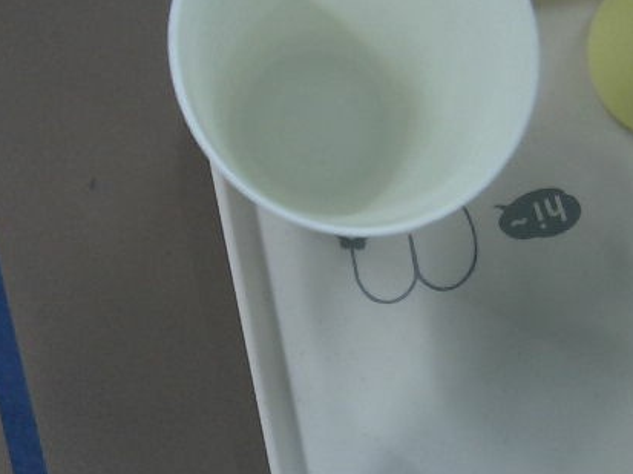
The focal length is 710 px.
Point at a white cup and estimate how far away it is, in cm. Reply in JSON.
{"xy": [356, 37], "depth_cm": 21.3}
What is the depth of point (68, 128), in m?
0.223
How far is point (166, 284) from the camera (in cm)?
22.6
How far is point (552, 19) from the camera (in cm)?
23.9
